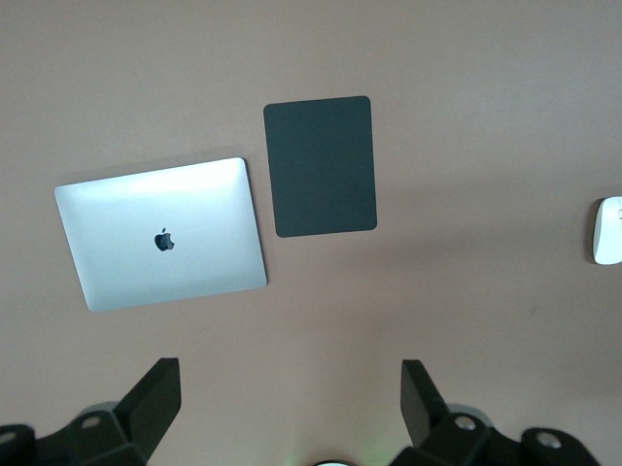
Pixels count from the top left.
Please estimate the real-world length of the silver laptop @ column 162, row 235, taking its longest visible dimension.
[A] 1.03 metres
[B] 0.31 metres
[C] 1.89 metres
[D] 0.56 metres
[B] 0.31 metres
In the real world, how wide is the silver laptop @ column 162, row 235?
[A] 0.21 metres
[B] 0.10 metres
[A] 0.21 metres
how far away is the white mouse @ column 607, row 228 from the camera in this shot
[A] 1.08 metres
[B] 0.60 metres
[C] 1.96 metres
[B] 0.60 metres
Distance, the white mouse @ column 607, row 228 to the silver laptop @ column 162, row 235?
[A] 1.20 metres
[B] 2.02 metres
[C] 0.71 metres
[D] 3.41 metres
[C] 0.71 metres
